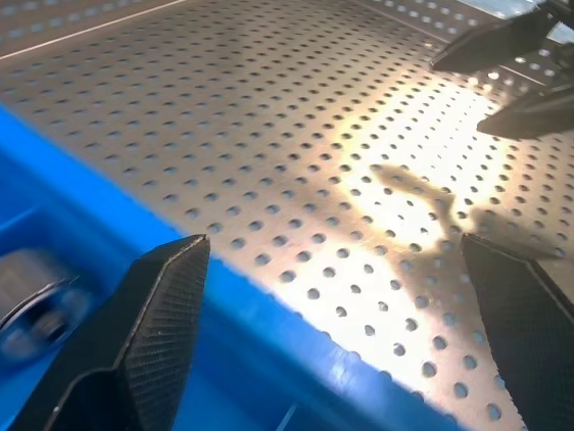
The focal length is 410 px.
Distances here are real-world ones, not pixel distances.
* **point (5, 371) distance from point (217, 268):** 8.1 centimeters
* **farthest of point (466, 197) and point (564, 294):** point (466, 197)
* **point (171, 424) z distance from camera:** 7.6 centimeters
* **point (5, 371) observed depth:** 13.1 centimeters
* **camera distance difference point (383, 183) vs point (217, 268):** 13.2 centimeters
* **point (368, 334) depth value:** 18.0 centimeters
